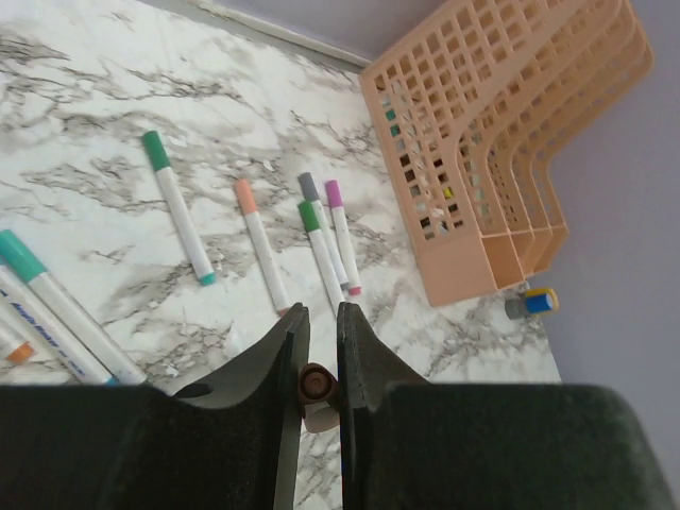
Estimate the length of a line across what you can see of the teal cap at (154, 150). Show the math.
Actual size ≈ 3.0 cm
Edges: (147, 131), (162, 168)
Size in the image = √((162 − 147)² + (168 − 131)²) = 40 px
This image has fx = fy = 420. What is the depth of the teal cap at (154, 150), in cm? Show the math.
Depth = focal length × actual size / size in the image = 420 × 3.0 / 40 = 31.5 cm
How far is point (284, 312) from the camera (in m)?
0.353
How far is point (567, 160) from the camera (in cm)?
69.9
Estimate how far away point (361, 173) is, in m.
0.493
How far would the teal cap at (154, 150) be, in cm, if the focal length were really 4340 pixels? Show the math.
Depth = focal length × actual size / size in the image = 4340 × 3.0 / 40 = 325.5 cm
